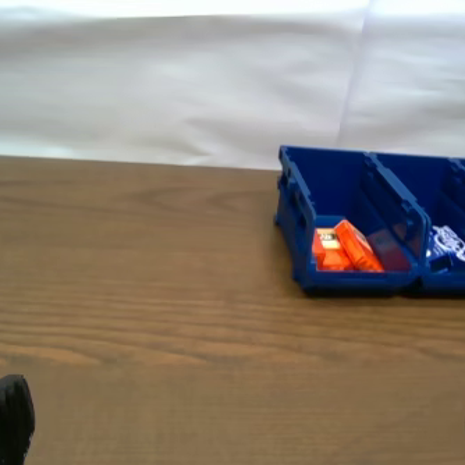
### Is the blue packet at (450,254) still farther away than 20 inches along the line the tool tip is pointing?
No

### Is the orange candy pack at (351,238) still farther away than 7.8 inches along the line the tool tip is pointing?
Yes

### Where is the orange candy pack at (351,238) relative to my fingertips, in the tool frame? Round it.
Right by 0.09 meters, down by 0.12 meters and forward by 0.32 meters

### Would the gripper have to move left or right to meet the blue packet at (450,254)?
Right

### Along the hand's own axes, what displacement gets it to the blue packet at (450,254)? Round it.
Right by 0.17 meters, down by 0.12 meters and forward by 0.30 meters

